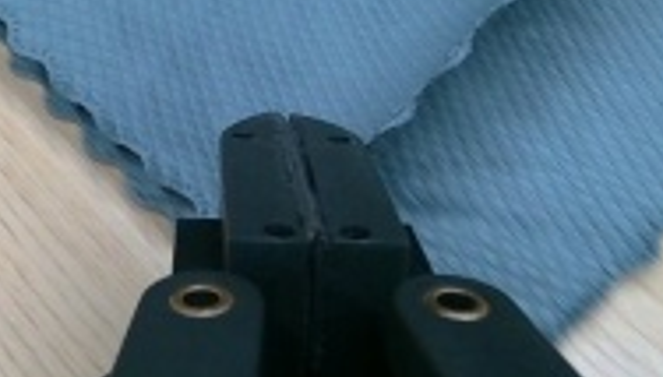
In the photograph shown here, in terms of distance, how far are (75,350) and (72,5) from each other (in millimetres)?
77

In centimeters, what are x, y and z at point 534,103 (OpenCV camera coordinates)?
(3.9, -1.7, 15.5)

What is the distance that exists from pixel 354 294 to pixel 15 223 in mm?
76

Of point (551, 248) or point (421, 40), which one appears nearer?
point (551, 248)

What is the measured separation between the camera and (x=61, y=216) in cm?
13.0

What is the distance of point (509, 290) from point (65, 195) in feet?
0.256

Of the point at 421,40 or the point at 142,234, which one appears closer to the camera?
the point at 142,234

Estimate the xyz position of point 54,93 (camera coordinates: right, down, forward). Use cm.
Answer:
(-5.4, -1.9, 14.5)

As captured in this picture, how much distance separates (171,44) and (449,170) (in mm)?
61

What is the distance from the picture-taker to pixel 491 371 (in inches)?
2.57

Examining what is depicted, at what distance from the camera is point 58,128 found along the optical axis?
0.460 ft

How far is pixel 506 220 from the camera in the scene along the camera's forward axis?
14.0 cm

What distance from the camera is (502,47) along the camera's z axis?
0.162 metres

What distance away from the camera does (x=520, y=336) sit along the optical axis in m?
0.070

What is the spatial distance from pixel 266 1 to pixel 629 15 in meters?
0.077

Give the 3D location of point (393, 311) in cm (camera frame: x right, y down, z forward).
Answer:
(0.5, 1.1, 7.4)

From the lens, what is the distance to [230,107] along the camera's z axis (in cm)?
14.8

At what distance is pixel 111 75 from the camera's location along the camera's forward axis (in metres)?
0.148

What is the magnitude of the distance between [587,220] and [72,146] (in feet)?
0.307

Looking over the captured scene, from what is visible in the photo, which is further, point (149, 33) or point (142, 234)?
point (149, 33)

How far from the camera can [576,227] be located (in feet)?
0.463
